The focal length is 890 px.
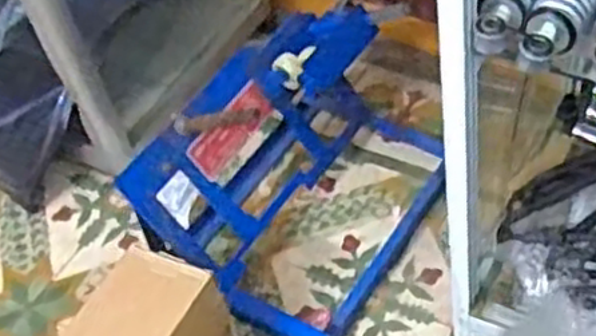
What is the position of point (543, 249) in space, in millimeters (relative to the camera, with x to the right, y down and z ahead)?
(262, 88, 925)

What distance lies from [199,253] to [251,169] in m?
0.183

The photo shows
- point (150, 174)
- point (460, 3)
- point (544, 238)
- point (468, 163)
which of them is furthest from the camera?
point (150, 174)

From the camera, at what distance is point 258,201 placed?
124.8cm

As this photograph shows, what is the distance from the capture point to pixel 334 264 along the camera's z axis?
1156mm

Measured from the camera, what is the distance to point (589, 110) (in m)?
1.081

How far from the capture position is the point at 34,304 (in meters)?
1.192

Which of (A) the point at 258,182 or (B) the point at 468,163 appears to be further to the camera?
(A) the point at 258,182

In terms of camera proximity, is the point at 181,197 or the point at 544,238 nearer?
the point at 544,238

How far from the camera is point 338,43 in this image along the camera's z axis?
3.682 feet

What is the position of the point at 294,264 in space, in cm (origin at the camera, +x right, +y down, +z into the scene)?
(-0.3, 12.4, 115.7)

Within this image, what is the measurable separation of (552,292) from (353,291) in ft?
0.937

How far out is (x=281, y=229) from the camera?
1.190 m

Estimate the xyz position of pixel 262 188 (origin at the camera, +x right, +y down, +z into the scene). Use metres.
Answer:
(-0.047, 0.028, 1.258)

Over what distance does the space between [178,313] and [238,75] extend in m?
0.316

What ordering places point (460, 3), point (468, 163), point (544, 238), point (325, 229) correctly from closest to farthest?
1. point (460, 3)
2. point (468, 163)
3. point (544, 238)
4. point (325, 229)

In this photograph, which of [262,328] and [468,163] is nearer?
[468,163]

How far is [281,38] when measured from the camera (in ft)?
3.762

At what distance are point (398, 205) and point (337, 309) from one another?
183mm

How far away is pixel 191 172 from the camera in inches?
44.09

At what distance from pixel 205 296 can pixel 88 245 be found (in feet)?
0.973

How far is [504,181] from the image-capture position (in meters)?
0.994

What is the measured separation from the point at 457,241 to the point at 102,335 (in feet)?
1.268
